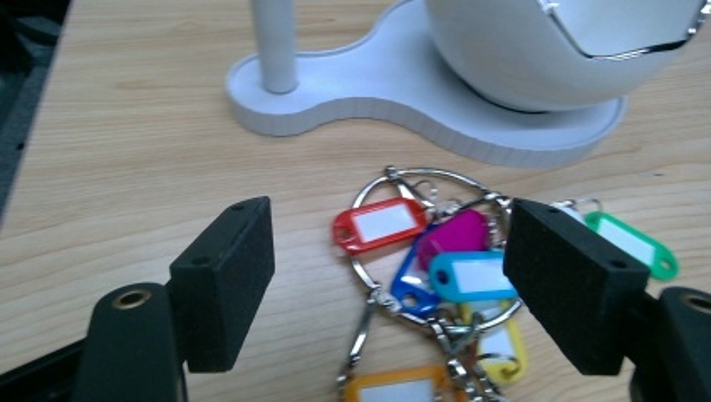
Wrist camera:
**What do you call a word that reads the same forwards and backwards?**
A palindrome

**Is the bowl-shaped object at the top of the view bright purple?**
No, the bowl-shaped object is white.

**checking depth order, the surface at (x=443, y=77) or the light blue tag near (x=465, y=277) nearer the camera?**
light blue tag near (x=465, y=277)

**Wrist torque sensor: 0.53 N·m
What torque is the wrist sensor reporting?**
The wrist sensor is reporting 0.53 N·m.

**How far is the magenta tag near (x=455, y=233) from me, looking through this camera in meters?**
0.168

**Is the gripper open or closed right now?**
The gripper is open, with a wide gap between its fingers.

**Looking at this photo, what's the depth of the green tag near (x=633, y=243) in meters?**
0.178

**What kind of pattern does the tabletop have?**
The tabletop has a light wood-grain pattern.

